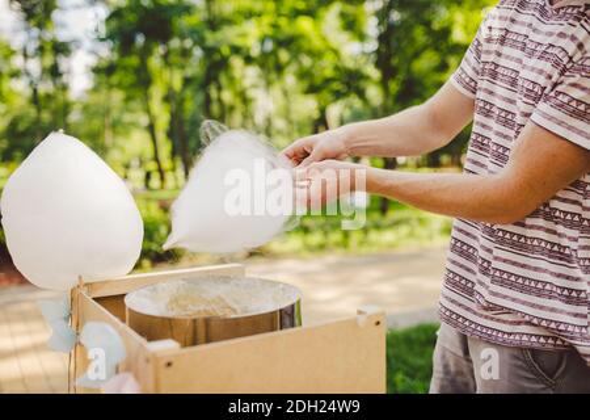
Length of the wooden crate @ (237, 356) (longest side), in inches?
About 20.3 inches.
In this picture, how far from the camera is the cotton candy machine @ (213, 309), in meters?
Close to 1.759 meters.
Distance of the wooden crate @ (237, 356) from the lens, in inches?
Somewhere near 58.1 inches.
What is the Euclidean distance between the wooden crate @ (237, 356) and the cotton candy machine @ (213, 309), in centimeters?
Straight line: 29.4 centimeters.
